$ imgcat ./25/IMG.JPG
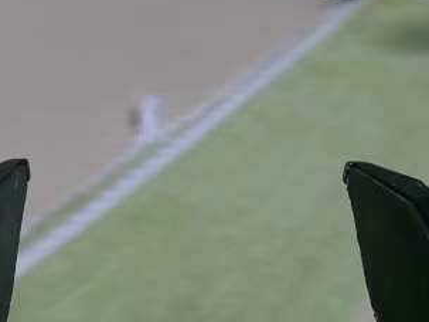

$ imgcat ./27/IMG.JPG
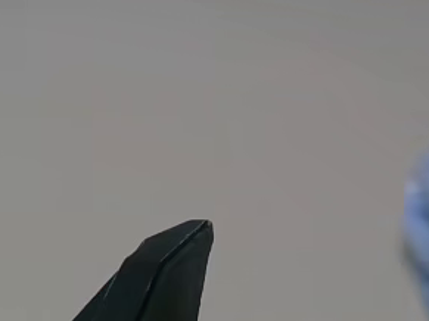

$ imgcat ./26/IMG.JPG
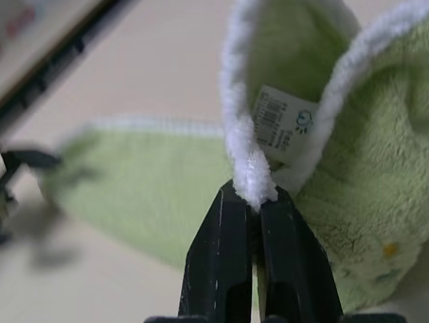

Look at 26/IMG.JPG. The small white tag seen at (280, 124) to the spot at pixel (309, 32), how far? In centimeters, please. 3.8 cm
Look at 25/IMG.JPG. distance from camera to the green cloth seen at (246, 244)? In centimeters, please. 26.0 cm
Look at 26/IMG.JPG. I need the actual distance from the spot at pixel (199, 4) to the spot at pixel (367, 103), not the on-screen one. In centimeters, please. 55.6 cm
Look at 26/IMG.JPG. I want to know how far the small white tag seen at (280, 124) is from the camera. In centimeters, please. 14.8 cm
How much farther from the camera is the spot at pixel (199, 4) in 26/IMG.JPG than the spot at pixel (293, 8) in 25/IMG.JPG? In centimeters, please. 16.5 cm
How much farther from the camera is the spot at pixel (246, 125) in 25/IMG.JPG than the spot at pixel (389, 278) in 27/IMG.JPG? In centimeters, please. 10.4 cm
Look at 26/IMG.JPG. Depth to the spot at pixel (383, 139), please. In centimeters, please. 14.3 cm
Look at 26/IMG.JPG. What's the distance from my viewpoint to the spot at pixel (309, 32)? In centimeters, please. 14.7 cm
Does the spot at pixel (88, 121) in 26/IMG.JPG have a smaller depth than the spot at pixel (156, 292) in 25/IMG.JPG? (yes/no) No
